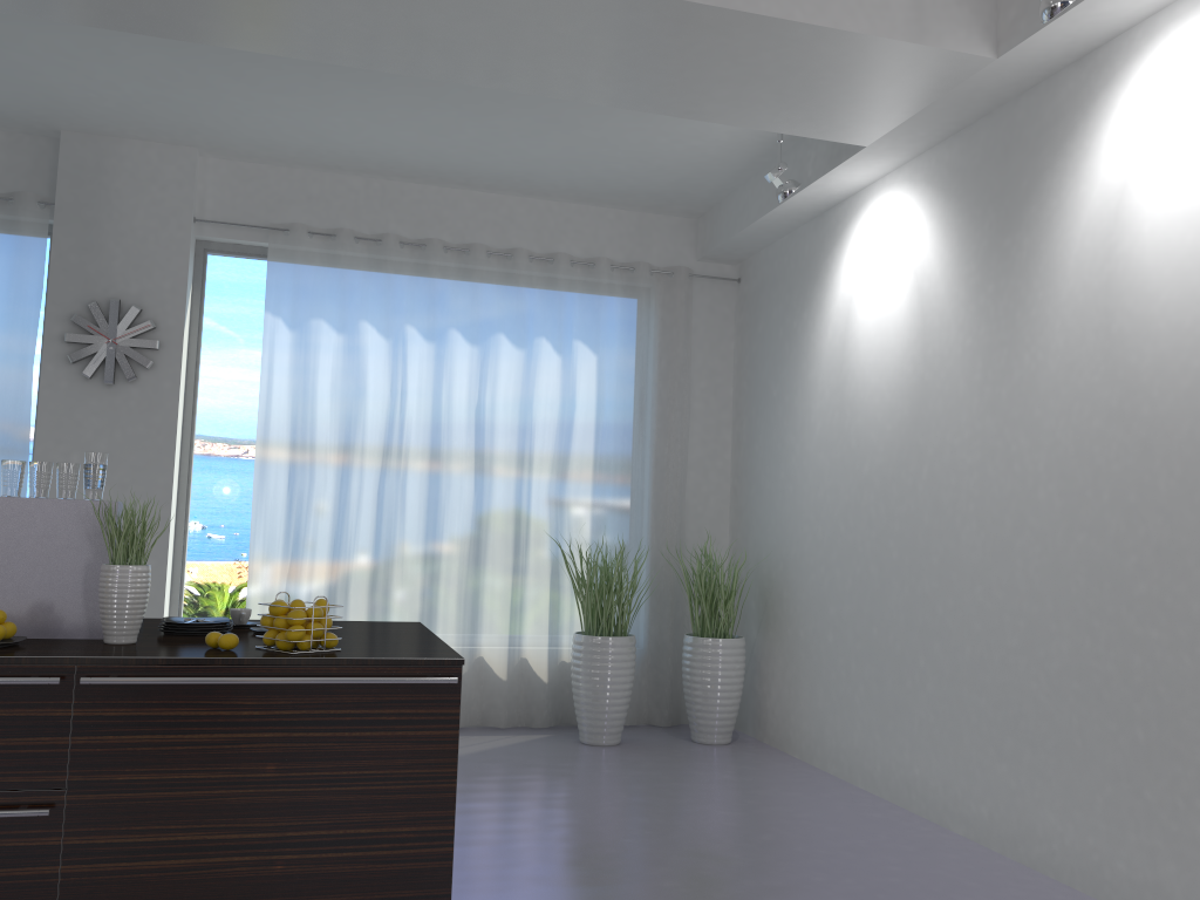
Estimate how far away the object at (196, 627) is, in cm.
365.8
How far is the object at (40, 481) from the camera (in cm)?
339.1
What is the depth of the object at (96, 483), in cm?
343.4
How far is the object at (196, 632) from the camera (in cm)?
365.7
